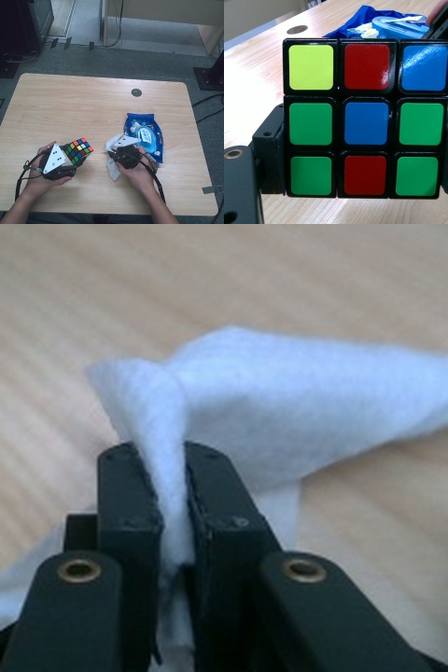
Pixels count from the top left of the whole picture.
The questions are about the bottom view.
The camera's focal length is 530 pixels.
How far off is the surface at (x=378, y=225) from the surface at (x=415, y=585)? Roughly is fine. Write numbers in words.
eleven centimetres
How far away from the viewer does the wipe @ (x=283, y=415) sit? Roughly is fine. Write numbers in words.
ten centimetres
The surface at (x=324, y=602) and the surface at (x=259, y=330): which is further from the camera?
the surface at (x=259, y=330)
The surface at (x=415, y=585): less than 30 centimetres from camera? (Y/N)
Y
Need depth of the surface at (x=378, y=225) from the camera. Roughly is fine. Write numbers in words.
seventeen centimetres
